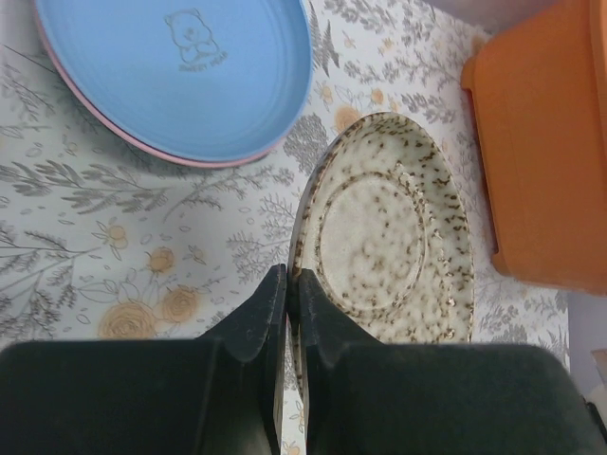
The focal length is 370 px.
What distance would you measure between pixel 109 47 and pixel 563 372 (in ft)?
0.980

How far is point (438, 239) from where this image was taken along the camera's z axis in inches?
7.58

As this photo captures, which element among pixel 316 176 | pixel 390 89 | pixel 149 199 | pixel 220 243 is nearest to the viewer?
pixel 316 176

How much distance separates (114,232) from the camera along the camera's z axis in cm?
27.4

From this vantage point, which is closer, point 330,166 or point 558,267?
point 330,166

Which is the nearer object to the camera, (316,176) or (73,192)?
(316,176)

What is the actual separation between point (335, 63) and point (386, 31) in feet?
0.319

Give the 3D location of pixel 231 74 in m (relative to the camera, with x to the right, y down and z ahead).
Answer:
(-0.052, -0.126, 0.299)

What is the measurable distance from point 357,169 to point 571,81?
368 mm

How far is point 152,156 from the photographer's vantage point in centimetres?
29.0

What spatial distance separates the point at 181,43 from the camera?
0.911ft

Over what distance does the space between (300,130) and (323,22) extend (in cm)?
12.3

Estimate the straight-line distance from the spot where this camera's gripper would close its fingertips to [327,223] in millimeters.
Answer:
27

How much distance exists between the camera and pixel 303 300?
10.9cm

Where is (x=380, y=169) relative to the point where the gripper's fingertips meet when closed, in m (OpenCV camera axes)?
(0.040, -0.046, 0.021)

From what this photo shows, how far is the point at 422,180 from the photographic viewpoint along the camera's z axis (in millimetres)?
180

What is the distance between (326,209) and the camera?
0.155 metres

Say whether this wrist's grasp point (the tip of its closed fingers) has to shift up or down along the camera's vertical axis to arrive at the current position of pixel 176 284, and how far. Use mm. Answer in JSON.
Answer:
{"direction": "down", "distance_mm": 25}

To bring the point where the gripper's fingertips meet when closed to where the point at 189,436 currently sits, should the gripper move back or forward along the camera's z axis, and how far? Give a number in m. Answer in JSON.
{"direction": "back", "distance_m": 0.111}

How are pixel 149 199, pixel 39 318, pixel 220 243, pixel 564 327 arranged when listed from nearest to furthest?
pixel 39 318 → pixel 149 199 → pixel 220 243 → pixel 564 327

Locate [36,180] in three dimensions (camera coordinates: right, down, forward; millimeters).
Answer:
(-176, -34, 250)

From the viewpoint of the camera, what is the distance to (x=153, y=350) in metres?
0.033

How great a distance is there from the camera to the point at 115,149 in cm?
27.6

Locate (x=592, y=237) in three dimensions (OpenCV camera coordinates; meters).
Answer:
(0.325, 0.007, 0.403)

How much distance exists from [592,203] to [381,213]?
35.7 cm

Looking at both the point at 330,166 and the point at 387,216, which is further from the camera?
the point at 387,216

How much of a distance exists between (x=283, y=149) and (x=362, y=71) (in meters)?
0.144
